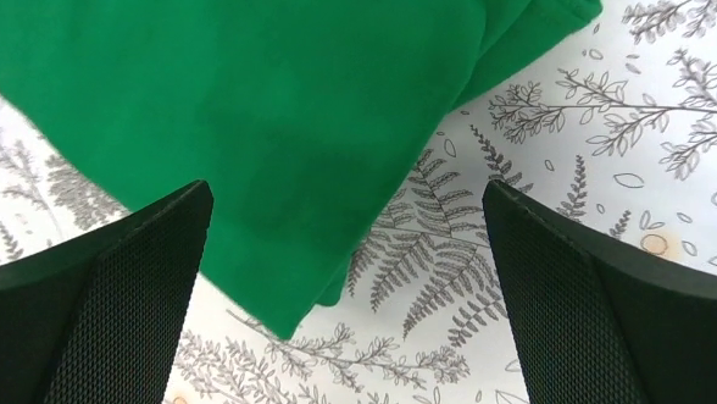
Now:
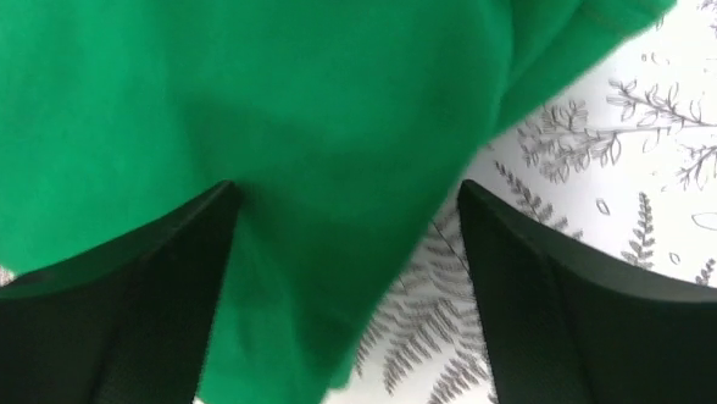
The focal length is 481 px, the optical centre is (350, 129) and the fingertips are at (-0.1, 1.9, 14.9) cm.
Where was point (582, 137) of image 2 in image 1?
[536, 109]
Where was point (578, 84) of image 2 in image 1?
[536, 69]
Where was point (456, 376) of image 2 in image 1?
[429, 299]
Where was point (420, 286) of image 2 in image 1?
[406, 222]
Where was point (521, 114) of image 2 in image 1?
[490, 86]
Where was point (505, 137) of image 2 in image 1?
[479, 106]
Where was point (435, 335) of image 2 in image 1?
[415, 263]
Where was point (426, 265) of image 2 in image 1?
[412, 205]
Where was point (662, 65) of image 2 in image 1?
[597, 59]
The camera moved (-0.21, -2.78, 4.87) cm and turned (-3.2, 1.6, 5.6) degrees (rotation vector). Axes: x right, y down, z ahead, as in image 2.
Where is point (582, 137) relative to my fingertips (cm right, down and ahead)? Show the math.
Match in image 1: (536, 109)
Lens distortion: small
With the camera's turn undone = (536, 109) rotated by (3.2, -1.6, -5.6) degrees = (517, 65)
Shift in y = 65 - 137 = -72 px
Pixels from centre = 65 - 129 = -64 px
Depth = (focal length · move down - pixels from centre · move ahead) / shift = (481 · (-2.78) - (-64) · 4.87) / (-72) = (-1337.18 - (-311.68)) / (-72) = -1025.5 / (-72) = 14.2 cm
Right of the camera = (x - centre x) · depth / focal length = (582 - 350) · 14.2 / 481 = 6.8 cm
Down from the camera = (y - centre y) · depth / focal length = (137 - 129) · 14.2 / 481 = 0.2 cm
Offset = (right, down, depth) - fingertips = (6.8, 0.2, 14.2) - (-0.1, 1.9, 14.9) = (6.9, -1.7, -0.7) cm
Between the fingers? no
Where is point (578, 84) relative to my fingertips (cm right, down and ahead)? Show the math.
Match in image 1: (536, 69)
Lens distortion: small
With the camera's turn undone = (536, 69) rotated by (3.2, -1.6, -5.6) degrees = (514, 25)
Shift in x = 514 - 578 = -64 px
Pixels from centre = 514 - 350 = 164 px
Depth = (focal length · move right - pixels from centre · move ahead) / shift = (481 · (-0.21) - 164 · 4.87) / (-64) = (-101.01 - 798.68) / (-64) = -899.69 / (-64) = 14.1 cm
Right of the camera = (x - centre x) · depth / focal length = (578 - 350) · 14.1 / 481 = 6.7 cm
Down from the camera = (y - centre y) · depth / focal length = (84 - 129) · 14.1 / 481 = -1.3 cm
Offset = (right, down, depth) - fingertips = (6.7, -1.3, 14.1) - (-0.1, 1.9, 14.9) = (6.8, -3.2, -0.8) cm
Between the fingers? no
